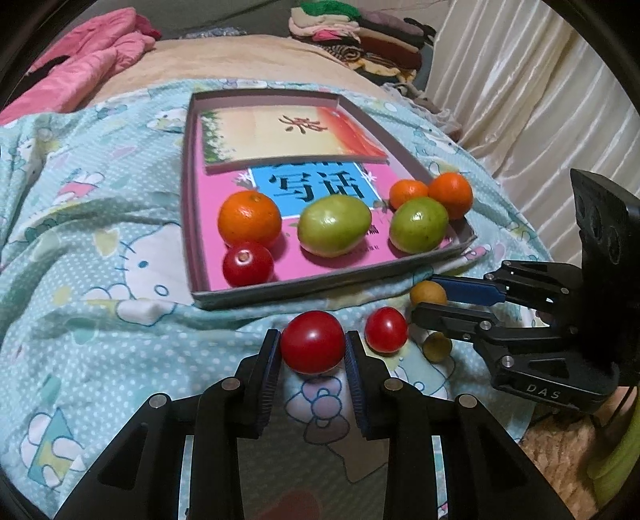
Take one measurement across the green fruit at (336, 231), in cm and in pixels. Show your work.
Real size ≈ 3.8 cm
Edge pixels: (322, 198), (346, 252)
Apparent size = √((346 − 322)² + (252 − 198)²) = 59 px
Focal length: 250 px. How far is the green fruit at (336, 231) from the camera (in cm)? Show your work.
Distance = focal length × real size ÷ apparent size = 250 × 3.8 ÷ 59 = 16.1 cm
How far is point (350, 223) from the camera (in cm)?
15.0
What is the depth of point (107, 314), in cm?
9.6
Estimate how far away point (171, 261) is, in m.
0.143
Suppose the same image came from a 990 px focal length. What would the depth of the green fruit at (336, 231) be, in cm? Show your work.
Distance = focal length × real size ÷ apparent size = 990 × 3.8 ÷ 59 = 63.8 cm
